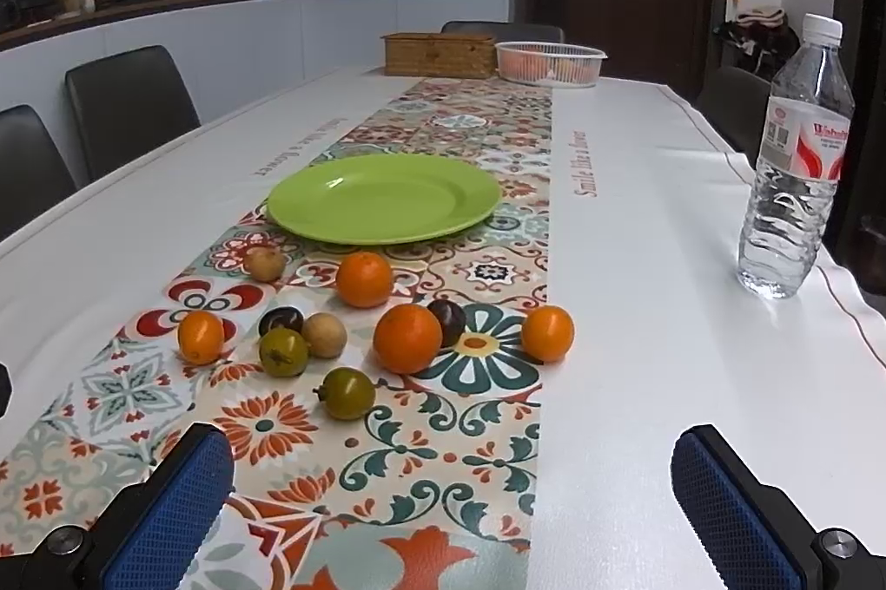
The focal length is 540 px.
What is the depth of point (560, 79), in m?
1.140
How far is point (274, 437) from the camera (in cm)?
25.5
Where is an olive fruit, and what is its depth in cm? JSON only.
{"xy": [452, 318], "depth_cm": 32.1}
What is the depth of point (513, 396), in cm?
28.9
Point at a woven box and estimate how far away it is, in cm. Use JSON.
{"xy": [413, 52], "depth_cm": 118.0}
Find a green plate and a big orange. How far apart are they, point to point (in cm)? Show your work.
Green plate: pixel (389, 197), depth ~ 52.3 cm
Big orange: pixel (408, 334), depth ~ 28.9 cm
Difference across the image ~ 11.3 cm
Depth difference = 52.3 - 28.9 = 23.4 cm
Total distance = sqrt(difference across the image**2 + depth difference**2) = sqrt(11.3**2 + 23.4**2) = 26.0 cm
